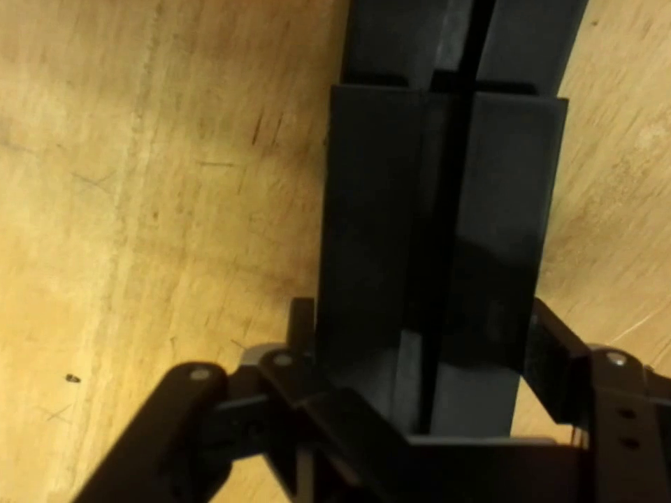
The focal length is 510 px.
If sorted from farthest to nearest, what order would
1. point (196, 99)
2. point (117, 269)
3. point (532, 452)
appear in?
point (117, 269) → point (196, 99) → point (532, 452)

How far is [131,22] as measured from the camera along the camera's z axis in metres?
0.150

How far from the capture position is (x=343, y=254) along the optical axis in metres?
0.146

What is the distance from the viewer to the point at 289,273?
195 millimetres

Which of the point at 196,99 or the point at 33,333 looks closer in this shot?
the point at 196,99

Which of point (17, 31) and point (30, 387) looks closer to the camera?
point (17, 31)

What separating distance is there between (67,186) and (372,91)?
0.110m

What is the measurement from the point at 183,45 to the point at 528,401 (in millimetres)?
205

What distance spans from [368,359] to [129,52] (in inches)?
4.64

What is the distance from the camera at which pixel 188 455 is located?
94 millimetres

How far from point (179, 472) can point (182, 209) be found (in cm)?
10.9

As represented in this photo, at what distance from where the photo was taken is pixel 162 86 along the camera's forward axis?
6.28 inches

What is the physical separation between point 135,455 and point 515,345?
0.113 metres

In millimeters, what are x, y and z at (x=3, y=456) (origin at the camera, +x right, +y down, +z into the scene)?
(-153, 95, 232)

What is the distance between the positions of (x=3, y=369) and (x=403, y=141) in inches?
7.40

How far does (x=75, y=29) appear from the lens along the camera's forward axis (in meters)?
0.151

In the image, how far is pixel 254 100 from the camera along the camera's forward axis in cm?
16.3

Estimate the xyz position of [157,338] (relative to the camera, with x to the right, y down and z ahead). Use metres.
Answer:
(-0.072, 0.035, 0.206)

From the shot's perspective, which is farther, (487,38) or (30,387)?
(30,387)

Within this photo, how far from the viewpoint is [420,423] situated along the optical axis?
0.565ft

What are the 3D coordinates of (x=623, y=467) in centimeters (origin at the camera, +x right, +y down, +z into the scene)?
(4.6, 3.4, 8.3)

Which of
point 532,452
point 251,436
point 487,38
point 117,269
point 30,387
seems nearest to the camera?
point 532,452

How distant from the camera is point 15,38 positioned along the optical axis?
0.151 m
